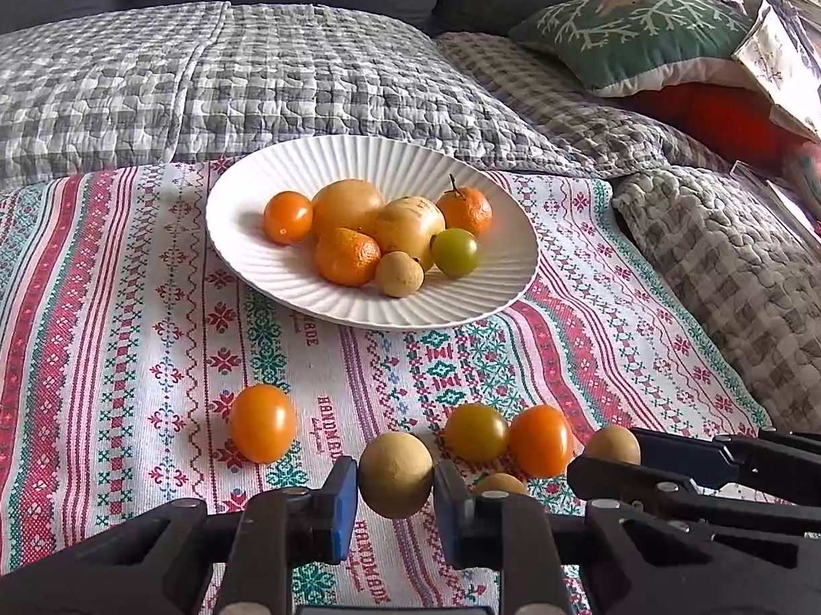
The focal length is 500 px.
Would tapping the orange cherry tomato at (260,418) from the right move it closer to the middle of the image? No
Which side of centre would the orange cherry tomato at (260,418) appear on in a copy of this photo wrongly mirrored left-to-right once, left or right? Right
